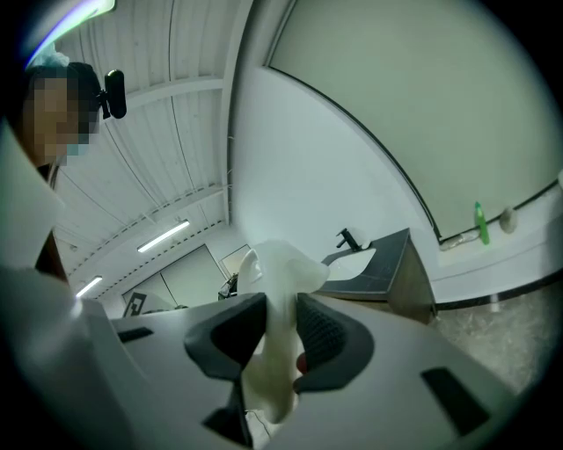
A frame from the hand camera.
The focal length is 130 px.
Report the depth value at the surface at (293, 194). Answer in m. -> 1.23
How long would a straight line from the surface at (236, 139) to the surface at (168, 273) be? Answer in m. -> 4.01
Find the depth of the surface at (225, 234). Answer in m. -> 3.82
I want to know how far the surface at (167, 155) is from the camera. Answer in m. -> 1.31
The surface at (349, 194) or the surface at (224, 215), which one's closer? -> surface at (349, 194)
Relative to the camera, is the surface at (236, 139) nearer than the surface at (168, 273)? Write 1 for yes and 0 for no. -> 1
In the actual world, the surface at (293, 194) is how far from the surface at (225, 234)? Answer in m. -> 3.22
